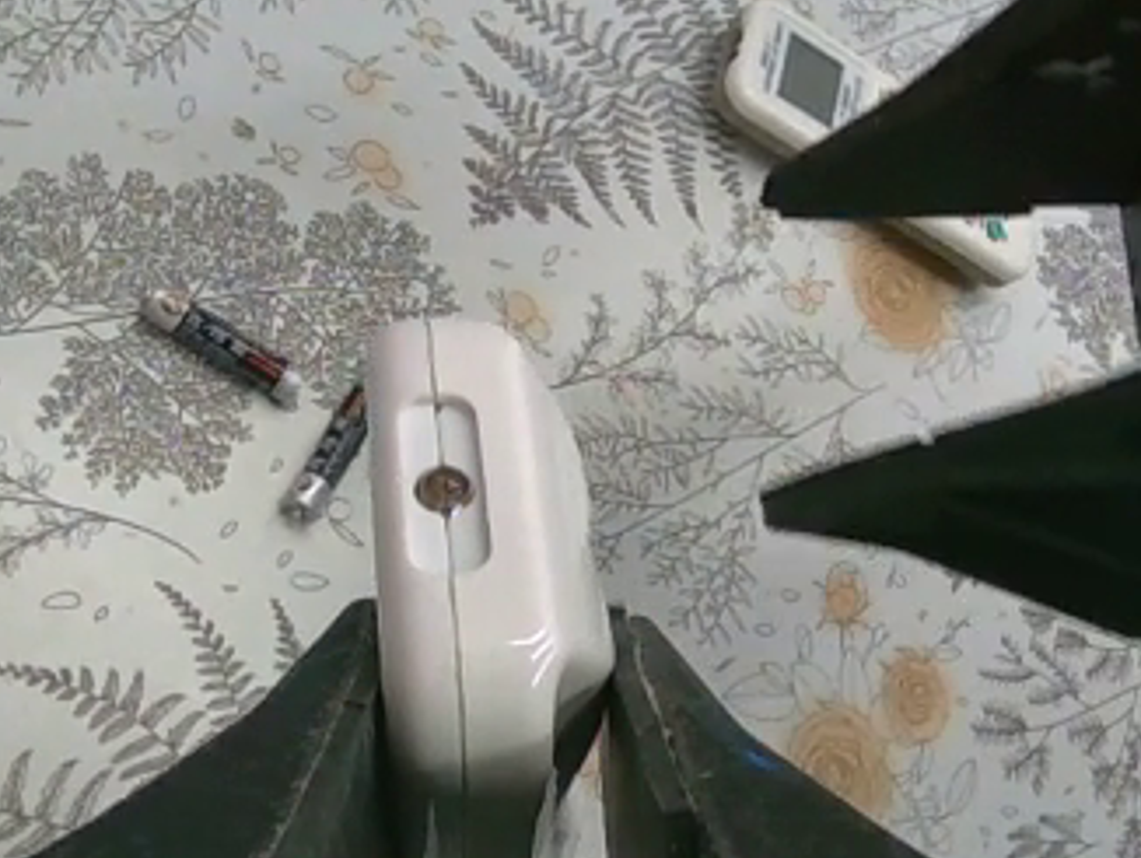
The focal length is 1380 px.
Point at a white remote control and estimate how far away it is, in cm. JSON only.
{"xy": [470, 541], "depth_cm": 11.2}
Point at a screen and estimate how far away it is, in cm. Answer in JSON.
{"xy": [813, 82], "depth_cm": 45.2}
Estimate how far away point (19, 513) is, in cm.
31.2
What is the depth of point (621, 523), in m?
0.39
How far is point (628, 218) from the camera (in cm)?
42.6
